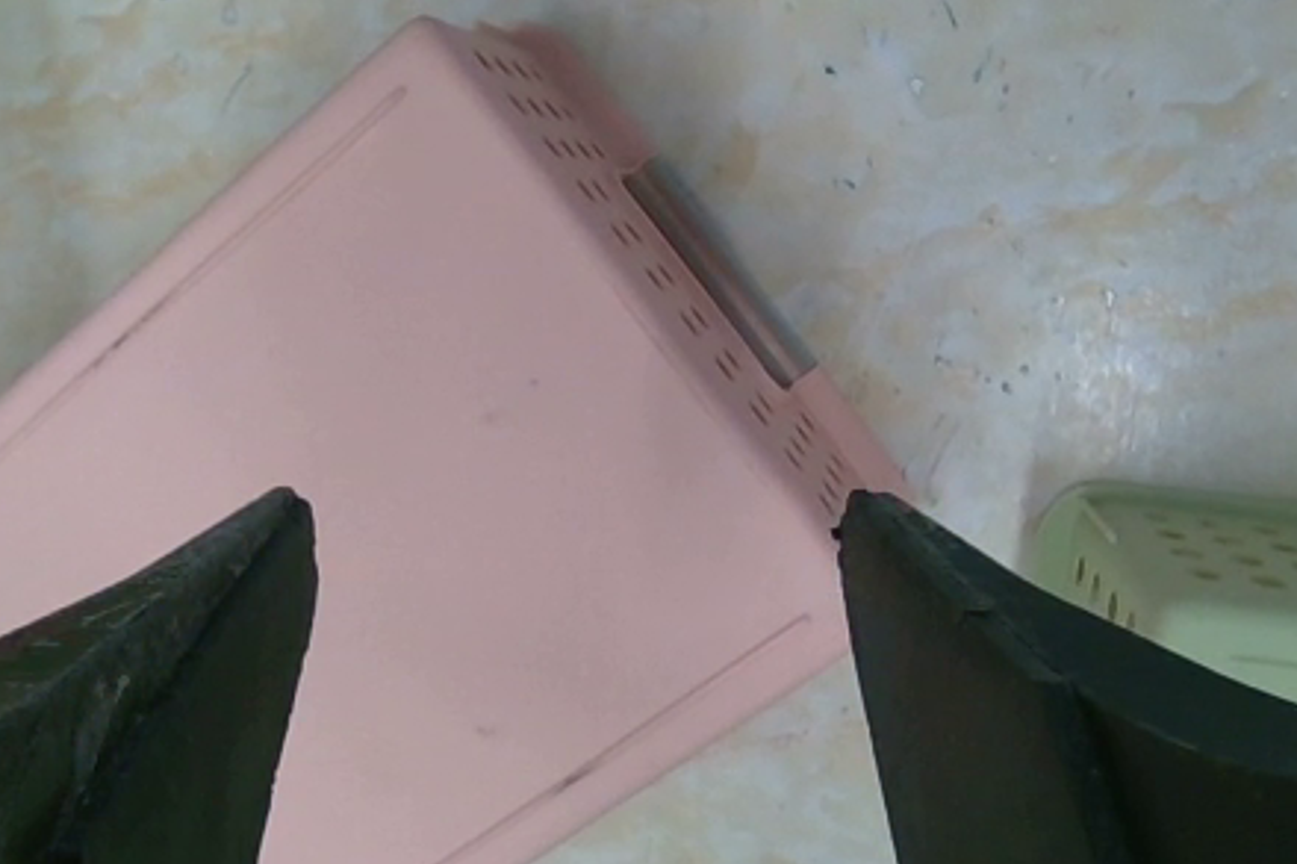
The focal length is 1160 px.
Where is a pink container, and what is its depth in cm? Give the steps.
Position in the image: (431, 322)
Opposite edges: (133, 282), (607, 807)
Size in pixels = √((607 − 133)² + (807 − 282)²) = 707 px
True size ≈ 18.6 cm
Depth = focal length × true size / size in pixels = 1160 × 18.6 / 707 = 30.5 cm
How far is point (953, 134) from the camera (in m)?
0.343
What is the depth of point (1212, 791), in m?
0.062
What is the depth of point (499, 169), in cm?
28.5
